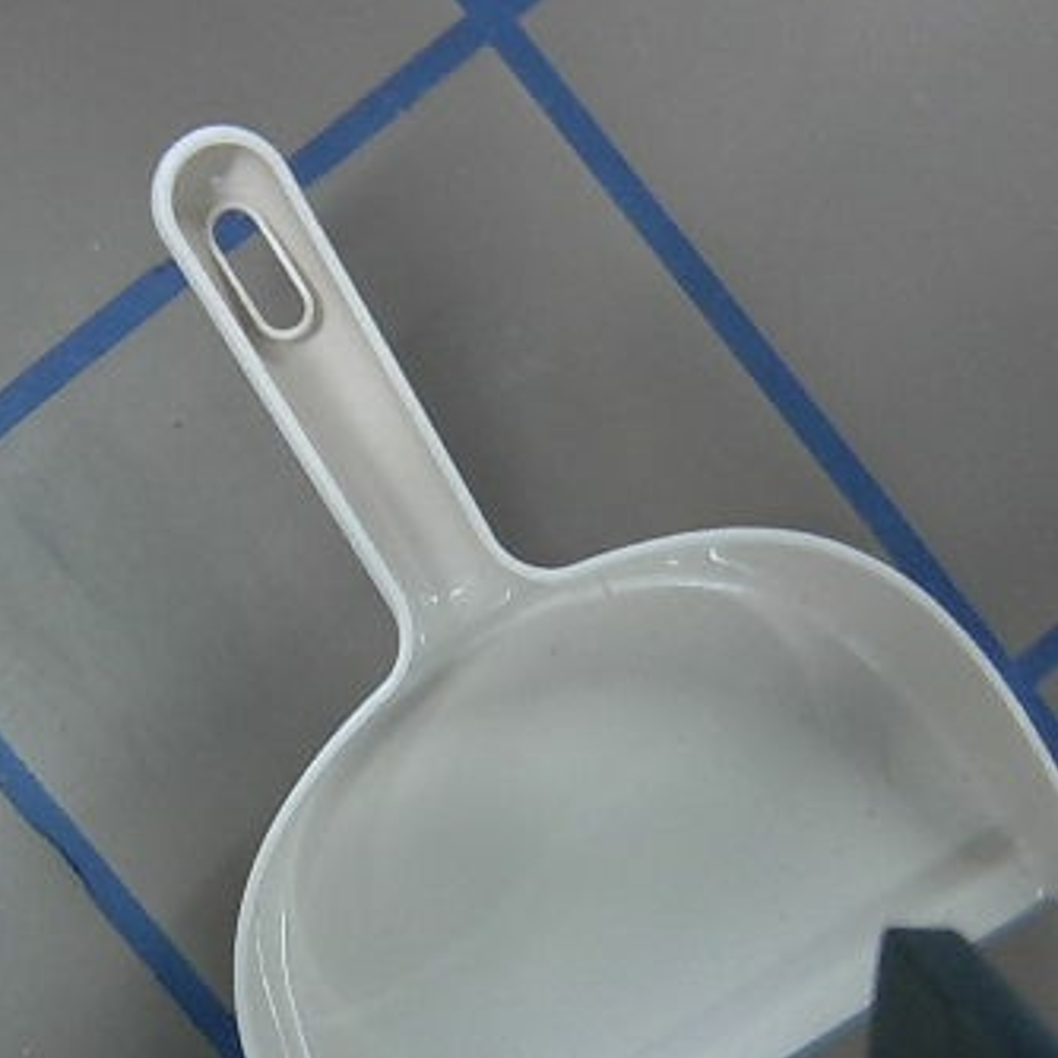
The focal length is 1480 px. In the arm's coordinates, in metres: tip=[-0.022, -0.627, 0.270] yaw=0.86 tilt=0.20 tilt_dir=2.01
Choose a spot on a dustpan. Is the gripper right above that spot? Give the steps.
Dustpan: pixel (590, 869)
Spot straight below the gripper: (311, 742)
Error right in the image ≈ 0.079 m
Error up in the image ≈ -0.038 m
Image right, in the arm's axes = (cos(yaw), sin(yaw)) = (cos(0.86), sin(0.86)) = (0.652, 0.758)
Image up, in the arm's axes = (-sin(yaw), cos(yaw)) = (-0.758, 0.652)
Move = error right · image right + error up · image up = 0.079 · (0.652, 0.758) + (-0.038) · (-0.758, 0.652) = (0.080, 0.035) m
Goal = tip + move = (-0.022, -0.627) + (0.080, 0.035) = (0.058, -0.592) m
Distance to move = √(0.080² + 0.035²) = 0.087 m
Lined up (within 0.02 m)? 0.087 ≥ 0.02, so no
